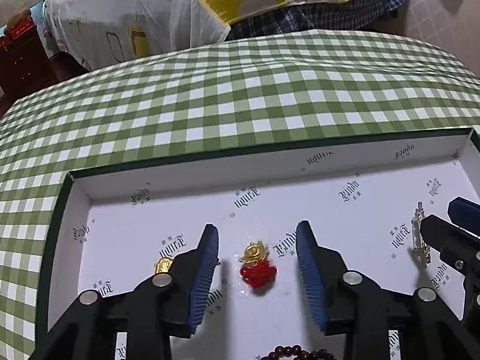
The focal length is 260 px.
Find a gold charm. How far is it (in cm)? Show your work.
Position in the image: (255, 254)
Endpoints: (240, 261), (265, 247)
Span in the image = √((265 - 240)² + (261 - 247)²) = 29 px
True span ≈ 1.6 cm
Depth = focal length × true span / span in the image = 260 × 1.6 / 29 = 14.3 cm
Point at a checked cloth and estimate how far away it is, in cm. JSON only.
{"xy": [313, 83], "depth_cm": 23.7}
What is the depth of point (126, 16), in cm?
46.7
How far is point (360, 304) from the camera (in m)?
0.061
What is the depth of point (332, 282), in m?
0.074
